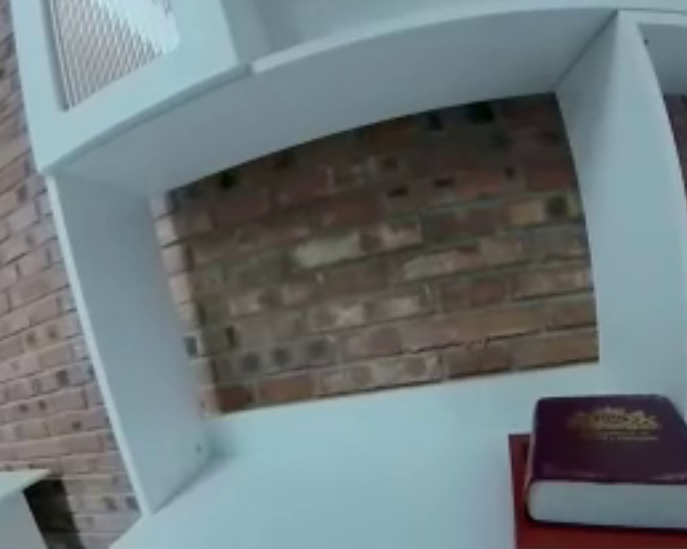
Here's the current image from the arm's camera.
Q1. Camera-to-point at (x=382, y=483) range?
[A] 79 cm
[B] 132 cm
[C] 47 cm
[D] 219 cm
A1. [C]

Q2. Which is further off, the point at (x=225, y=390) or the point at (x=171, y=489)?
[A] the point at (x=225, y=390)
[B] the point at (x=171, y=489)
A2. [A]

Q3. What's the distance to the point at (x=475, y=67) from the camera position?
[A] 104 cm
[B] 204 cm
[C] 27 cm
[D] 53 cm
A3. [D]

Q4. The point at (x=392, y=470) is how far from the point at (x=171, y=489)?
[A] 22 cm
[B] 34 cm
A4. [B]

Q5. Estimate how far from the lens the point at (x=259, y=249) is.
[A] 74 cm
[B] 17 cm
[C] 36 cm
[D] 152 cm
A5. [A]

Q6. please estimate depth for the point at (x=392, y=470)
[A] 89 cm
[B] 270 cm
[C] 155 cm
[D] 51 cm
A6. [D]

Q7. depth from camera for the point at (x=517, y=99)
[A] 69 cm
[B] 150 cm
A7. [A]

